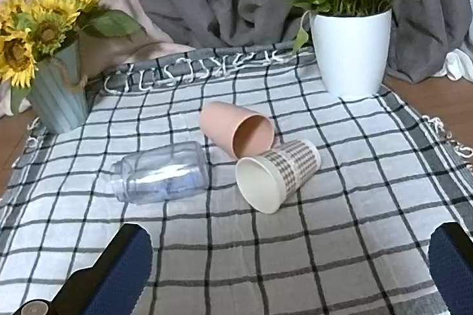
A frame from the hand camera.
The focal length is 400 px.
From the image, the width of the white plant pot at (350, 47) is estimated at 12.2 cm.
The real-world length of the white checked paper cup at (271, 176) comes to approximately 10.4 cm.
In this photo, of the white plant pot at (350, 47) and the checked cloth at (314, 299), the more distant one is the white plant pot.
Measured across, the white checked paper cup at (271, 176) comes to 6.1 cm.
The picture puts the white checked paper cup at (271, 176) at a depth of 44.9 cm.
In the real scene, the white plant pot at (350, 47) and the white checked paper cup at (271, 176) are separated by 28.5 cm, point to point.
